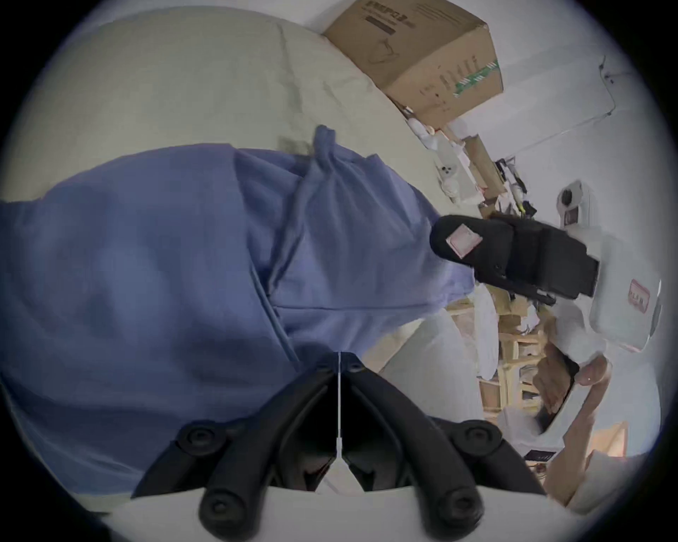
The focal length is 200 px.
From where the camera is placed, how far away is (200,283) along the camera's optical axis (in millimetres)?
85

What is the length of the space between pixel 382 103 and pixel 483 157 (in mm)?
1249

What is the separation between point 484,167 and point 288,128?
63.10 inches

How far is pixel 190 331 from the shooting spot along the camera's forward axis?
3.06 inches

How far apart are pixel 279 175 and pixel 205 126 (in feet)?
0.274

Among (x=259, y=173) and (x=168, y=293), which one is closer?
(x=168, y=293)

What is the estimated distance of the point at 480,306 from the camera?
18.72 inches

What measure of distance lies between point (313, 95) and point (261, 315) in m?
0.291

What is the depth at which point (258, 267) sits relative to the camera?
0.369ft

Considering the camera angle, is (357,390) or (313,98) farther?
(313,98)

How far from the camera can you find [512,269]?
0.100m

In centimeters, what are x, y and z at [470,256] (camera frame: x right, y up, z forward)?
(9.1, 1.1, 12.0)

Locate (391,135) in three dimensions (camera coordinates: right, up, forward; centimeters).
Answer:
(10.2, 27.0, 33.1)

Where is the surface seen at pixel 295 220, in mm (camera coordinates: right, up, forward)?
(-28, 33, 123)

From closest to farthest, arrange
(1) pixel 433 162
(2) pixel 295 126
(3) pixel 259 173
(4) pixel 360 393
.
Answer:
(4) pixel 360 393 < (3) pixel 259 173 < (2) pixel 295 126 < (1) pixel 433 162

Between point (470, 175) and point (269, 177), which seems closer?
point (269, 177)

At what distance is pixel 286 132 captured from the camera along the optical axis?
158 millimetres

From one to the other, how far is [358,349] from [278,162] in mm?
156

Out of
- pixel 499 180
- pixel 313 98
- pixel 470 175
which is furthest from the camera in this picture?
pixel 499 180

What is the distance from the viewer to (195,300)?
0.082 metres

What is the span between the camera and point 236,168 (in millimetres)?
111

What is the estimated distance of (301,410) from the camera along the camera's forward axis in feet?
0.204

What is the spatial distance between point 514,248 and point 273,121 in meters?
0.226
